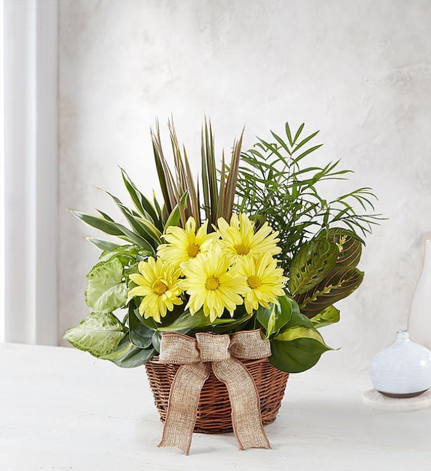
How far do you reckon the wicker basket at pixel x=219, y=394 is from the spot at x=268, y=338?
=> 7.8 centimeters.
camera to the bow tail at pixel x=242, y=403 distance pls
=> 100.3 centimeters.
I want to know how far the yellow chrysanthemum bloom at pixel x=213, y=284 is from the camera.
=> 97.0 centimeters.
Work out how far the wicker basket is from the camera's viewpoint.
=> 102.6 centimeters.
